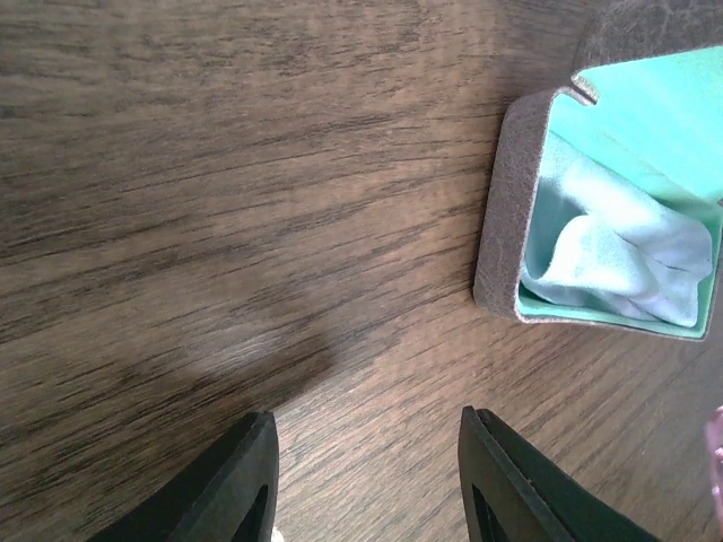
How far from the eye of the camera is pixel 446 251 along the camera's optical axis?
0.124 m

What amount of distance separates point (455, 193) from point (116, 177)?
83 millimetres

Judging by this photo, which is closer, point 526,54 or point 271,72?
point 271,72

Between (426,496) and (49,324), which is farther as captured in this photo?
(426,496)

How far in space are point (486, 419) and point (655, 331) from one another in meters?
0.130

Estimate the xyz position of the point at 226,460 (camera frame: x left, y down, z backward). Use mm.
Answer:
(22, 29, -69)

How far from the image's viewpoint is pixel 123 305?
7.8 centimetres

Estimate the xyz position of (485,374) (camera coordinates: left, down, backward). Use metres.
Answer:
(-0.038, 0.032, -0.142)

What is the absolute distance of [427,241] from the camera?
12.0 cm

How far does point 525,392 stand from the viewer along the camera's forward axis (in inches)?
6.21

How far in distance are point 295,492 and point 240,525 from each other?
0.110 feet

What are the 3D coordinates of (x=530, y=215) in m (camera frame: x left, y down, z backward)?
(-0.044, -0.016, -0.117)

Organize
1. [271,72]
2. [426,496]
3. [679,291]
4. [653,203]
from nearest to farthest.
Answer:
[271,72]
[426,496]
[653,203]
[679,291]

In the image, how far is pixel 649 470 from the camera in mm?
239

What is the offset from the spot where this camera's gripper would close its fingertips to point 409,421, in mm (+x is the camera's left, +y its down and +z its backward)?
(-12, 7, -29)

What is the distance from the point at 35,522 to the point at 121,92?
0.074 metres

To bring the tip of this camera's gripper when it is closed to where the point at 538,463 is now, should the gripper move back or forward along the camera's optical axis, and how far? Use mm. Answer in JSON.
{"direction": "back", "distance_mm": 28}

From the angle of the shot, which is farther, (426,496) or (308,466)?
(426,496)

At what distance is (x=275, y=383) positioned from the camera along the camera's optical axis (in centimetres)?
9.8

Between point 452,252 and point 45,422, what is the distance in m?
0.099

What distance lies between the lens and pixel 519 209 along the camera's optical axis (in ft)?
0.392

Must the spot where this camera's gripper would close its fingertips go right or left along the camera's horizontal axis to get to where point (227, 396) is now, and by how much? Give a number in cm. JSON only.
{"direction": "left", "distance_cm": 2.9}

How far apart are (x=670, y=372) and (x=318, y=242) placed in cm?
23.3

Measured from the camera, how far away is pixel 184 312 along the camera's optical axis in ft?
0.278

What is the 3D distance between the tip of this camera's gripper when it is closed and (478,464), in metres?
0.025

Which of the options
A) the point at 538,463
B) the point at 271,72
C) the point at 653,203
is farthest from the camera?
the point at 653,203

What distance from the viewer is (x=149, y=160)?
0.078 meters
